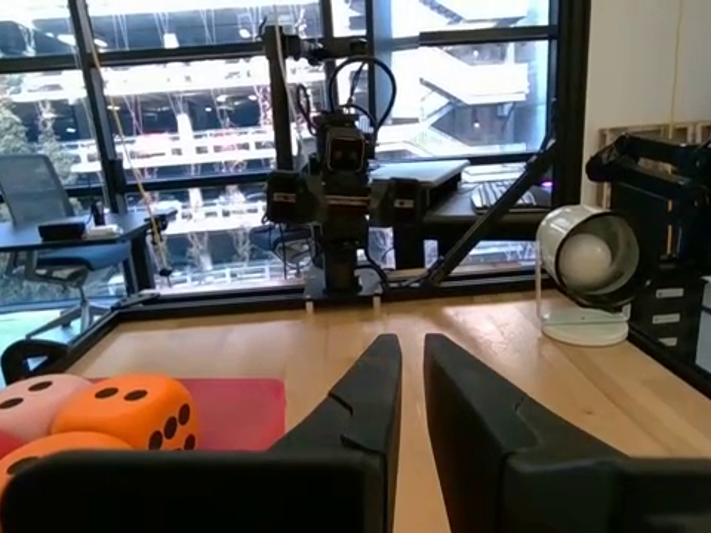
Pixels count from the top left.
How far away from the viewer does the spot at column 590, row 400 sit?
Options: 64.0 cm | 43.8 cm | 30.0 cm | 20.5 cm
43.8 cm
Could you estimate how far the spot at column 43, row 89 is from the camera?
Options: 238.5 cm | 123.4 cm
238.5 cm
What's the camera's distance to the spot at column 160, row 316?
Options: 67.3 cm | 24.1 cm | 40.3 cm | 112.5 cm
67.3 cm
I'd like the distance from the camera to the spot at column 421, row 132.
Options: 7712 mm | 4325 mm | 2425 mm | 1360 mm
2425 mm
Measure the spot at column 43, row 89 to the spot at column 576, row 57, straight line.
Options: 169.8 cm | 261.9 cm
261.9 cm
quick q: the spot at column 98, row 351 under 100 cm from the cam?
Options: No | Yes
Yes
